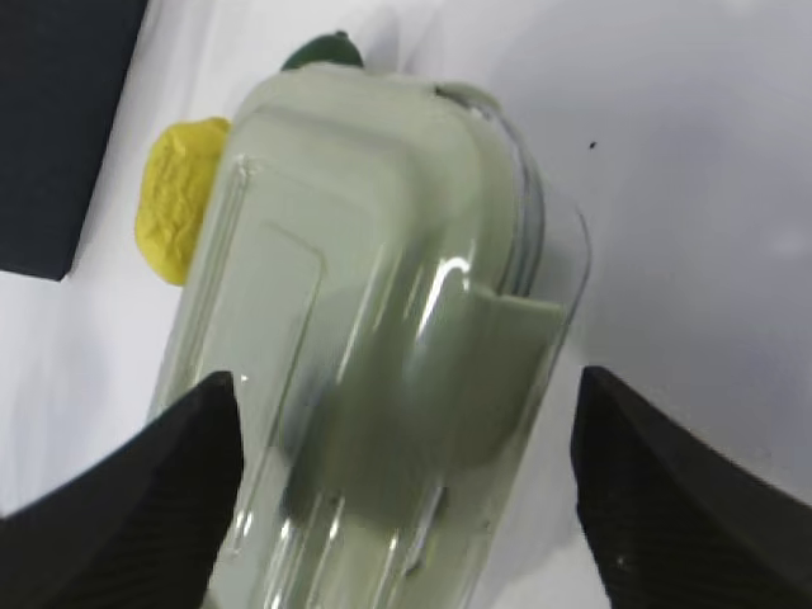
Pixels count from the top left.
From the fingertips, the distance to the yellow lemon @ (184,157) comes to 157 mm.
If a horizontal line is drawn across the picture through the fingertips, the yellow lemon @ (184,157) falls above it.
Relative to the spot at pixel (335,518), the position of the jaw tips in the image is higher.
